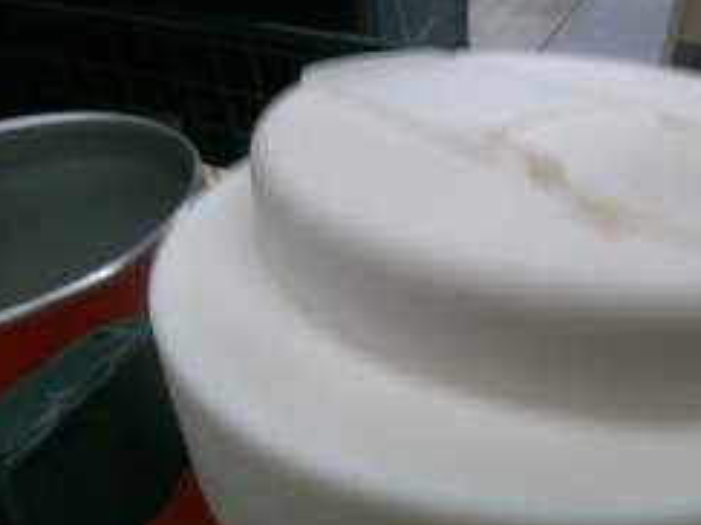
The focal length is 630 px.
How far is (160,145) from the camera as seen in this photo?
0.556 ft

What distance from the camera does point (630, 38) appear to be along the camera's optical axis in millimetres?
2064

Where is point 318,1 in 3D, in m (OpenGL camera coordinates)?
(-0.057, 0.517, -1.283)

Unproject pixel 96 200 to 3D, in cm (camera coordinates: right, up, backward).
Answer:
(-6.8, 1.7, -18.3)

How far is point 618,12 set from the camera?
2.241 meters

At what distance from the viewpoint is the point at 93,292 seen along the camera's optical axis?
0.399 ft

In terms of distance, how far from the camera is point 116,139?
0.176 meters

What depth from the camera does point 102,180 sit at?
0.181 meters

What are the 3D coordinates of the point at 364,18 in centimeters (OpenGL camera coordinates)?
(3.6, 51.8, -136.4)

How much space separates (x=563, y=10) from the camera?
2.290 metres

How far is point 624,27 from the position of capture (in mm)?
2135

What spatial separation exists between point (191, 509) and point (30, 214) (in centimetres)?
9.1

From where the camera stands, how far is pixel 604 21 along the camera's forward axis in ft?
7.190
